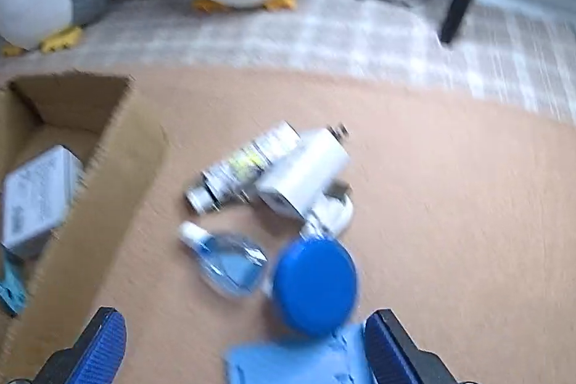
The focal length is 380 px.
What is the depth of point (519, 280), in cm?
17.9
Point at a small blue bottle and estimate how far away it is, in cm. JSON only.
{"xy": [233, 262], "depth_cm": 21.7}
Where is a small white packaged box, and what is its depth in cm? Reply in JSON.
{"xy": [37, 192], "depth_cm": 24.3}
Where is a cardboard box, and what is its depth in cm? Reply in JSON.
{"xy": [99, 117], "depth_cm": 27.4}
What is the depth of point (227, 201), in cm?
24.1
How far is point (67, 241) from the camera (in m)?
0.190
